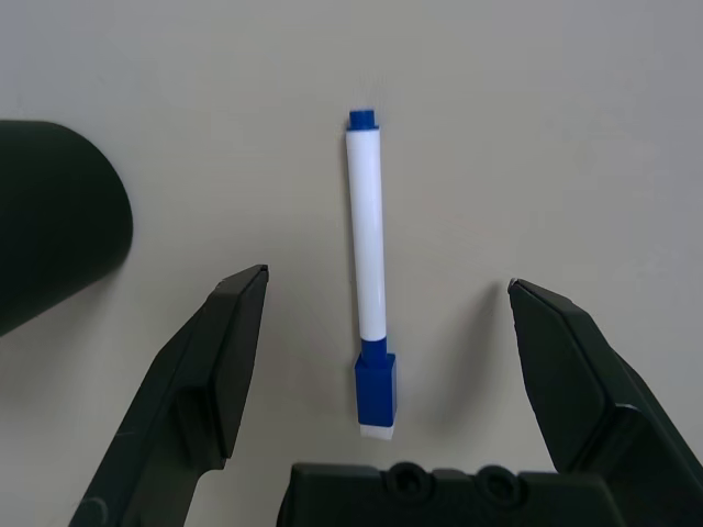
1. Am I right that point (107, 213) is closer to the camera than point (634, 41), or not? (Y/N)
N
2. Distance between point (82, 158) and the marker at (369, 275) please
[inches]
Just about 4.2 inches.
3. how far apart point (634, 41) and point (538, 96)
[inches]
I'd say 1.0 inches.
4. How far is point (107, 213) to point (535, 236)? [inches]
About 5.6 inches.
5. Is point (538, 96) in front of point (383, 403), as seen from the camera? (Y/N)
Y
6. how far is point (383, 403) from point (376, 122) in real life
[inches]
Somewhere around 3.8 inches.
